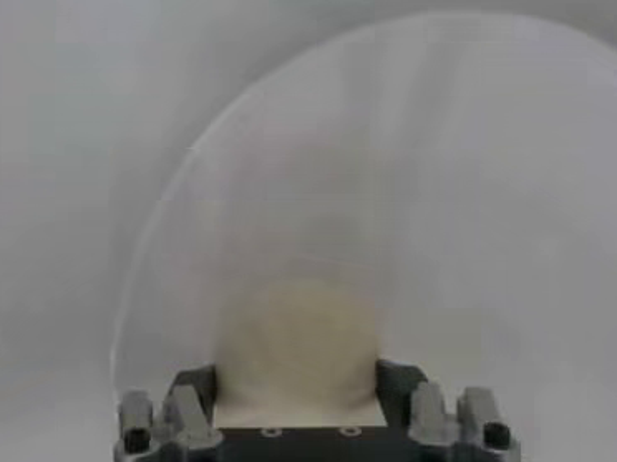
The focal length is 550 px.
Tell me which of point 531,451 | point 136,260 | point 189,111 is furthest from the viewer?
point 531,451

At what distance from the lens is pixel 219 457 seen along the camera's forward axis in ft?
0.481

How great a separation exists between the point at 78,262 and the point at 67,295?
0.015m

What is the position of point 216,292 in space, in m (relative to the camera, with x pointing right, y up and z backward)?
(-0.040, -0.027, -0.236)

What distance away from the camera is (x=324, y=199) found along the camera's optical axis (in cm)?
24.7

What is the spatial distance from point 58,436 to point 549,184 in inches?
9.99

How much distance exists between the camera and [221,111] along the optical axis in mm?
247

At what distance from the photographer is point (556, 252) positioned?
0.886 ft

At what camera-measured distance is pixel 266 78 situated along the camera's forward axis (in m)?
0.251

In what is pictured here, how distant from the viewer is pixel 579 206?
0.271m

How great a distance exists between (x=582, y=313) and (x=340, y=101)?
0.518 ft

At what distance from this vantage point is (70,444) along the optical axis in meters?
0.231

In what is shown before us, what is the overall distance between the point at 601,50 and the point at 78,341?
26.2 cm

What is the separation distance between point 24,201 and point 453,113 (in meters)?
0.194

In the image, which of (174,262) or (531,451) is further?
(531,451)

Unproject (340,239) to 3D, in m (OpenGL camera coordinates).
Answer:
(0.014, -0.004, -0.250)

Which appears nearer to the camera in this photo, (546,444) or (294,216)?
(294,216)

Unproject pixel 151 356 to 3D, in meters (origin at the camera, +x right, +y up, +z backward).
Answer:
(-0.067, -0.053, -0.226)

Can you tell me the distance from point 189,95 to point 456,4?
0.134 metres

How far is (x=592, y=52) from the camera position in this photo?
9.78 inches

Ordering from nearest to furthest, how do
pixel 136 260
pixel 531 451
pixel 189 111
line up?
pixel 136 260 → pixel 189 111 → pixel 531 451

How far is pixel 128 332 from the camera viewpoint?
223 millimetres
